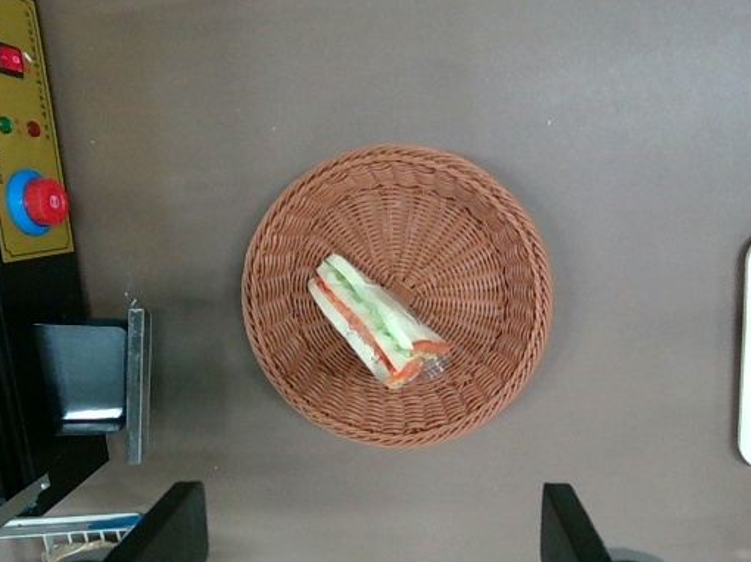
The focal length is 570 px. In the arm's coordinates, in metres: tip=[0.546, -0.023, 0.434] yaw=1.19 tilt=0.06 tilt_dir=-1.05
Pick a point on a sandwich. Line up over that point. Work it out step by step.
Sandwich: at (376, 321)
Going straight down, the gripper lands at: (422, 272)
Gap right in the image ≈ -0.038 m
Gap up in the image ≈ -0.030 m
Image right, in the arm's axes = (cos(yaw), sin(yaw)) = (cos(1.19), sin(1.19)) = (0.372, 0.928)
Image up, in the arm's axes = (-sin(yaw), cos(yaw)) = (-0.928, 0.372)
Move = gap right × image right + gap up × image up = -0.038 × (0.372, 0.928) + (-0.030) × (-0.928, 0.372) = (0.014, -0.046) m
New position = tip + move = (0.546, -0.023) + (0.014, -0.046) = (0.560, -0.069) m
Length of the move = √(0.014² + (-0.046)²) = 0.048 m
Lined up before the move (within 0.02 m)? 0.048 ≥ 0.02, so no
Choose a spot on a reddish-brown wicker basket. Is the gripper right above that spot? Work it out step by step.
Reddish-brown wicker basket: at (491, 243)
Going straight down, the gripper lands at: (422, 272)
Gap right in the image ≈ 0.069 m
Gap up in the image ≈ 0.028 m
Image right, in the arm's axes = (cos(yaw), sin(yaw)) = (cos(1.19), sin(1.19)) = (0.372, 0.928)
Image up, in the arm's axes = (-sin(yaw), cos(yaw)) = (-0.928, 0.372)
Move = gap right × image right + gap up × image up = 0.069 × (0.372, 0.928) + 0.028 × (-0.928, 0.372) = (0.000, 0.074) m
New position = tip + move = (0.546, -0.023) + (0.000, 0.074) = (0.546, 0.051) m
Length of the move = √(0.000² + 0.074²) = 0.074 m
Lined up (within 0.02 m)? 0.074 ≥ 0.02, so no
